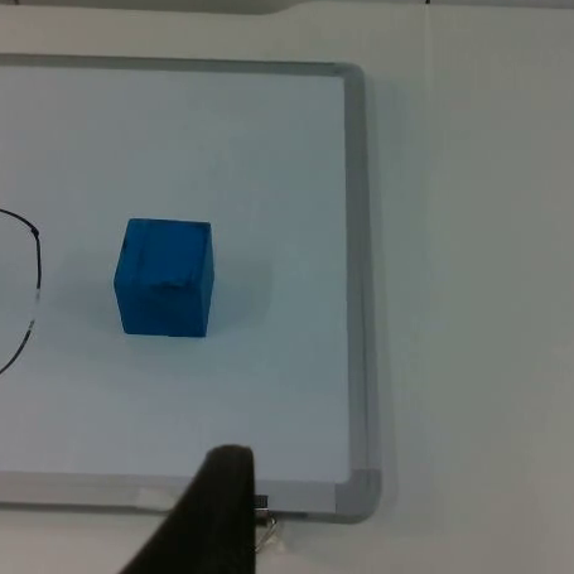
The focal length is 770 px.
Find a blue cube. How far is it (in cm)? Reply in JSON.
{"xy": [164, 274], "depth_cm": 42.7}
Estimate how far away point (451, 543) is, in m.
0.389
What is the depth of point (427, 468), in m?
0.415
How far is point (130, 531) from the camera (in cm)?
39.3
